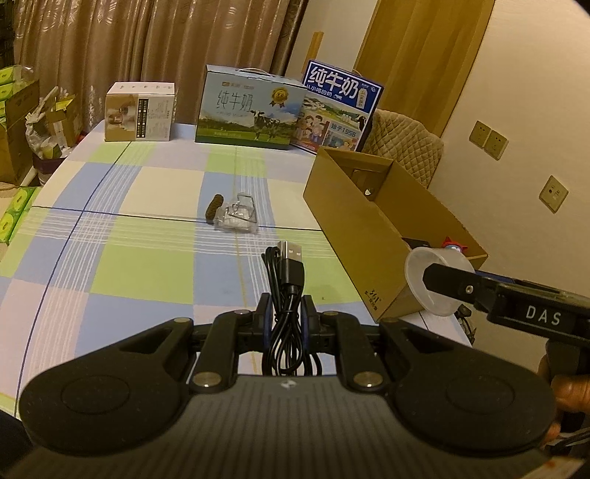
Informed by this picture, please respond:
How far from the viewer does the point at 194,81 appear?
4.425 ft

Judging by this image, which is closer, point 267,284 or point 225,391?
point 225,391

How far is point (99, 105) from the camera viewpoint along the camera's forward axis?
1.22m

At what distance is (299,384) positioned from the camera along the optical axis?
0.195ft

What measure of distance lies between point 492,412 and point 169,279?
379 mm

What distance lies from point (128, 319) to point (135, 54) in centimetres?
146.8

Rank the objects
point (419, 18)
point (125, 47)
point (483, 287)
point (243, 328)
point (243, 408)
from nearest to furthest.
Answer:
point (243, 408) → point (243, 328) → point (483, 287) → point (419, 18) → point (125, 47)

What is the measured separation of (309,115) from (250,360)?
2.252ft

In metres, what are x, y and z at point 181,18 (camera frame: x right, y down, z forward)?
(-0.581, -1.171, 1.063)

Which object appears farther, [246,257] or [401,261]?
[246,257]

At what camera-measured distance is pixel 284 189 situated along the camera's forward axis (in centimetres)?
61.3

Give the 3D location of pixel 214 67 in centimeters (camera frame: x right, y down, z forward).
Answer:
(-19.4, -43.9, 60.7)

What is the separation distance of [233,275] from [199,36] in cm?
145.0

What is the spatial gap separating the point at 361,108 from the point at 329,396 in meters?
0.78

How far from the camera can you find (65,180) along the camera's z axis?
42.3 centimetres

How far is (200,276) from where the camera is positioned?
14.74 inches

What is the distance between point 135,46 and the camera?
3.412 feet

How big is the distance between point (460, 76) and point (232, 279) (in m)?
1.11

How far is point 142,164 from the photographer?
0.54 m

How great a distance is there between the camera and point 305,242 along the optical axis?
0.50 meters

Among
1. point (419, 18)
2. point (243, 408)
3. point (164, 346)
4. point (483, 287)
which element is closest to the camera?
point (243, 408)

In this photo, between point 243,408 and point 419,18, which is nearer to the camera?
point 243,408

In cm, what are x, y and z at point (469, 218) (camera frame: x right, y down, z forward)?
(67.8, -6.3, 87.5)
